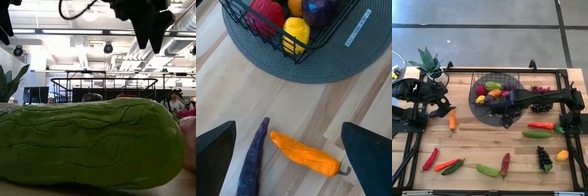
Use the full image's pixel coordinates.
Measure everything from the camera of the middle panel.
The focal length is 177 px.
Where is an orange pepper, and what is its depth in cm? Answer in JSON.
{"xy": [305, 155], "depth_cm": 28.5}
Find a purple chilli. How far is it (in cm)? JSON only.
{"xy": [254, 163], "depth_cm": 28.6}
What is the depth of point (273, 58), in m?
0.34
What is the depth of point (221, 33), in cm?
35.7
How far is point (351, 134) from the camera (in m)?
0.10
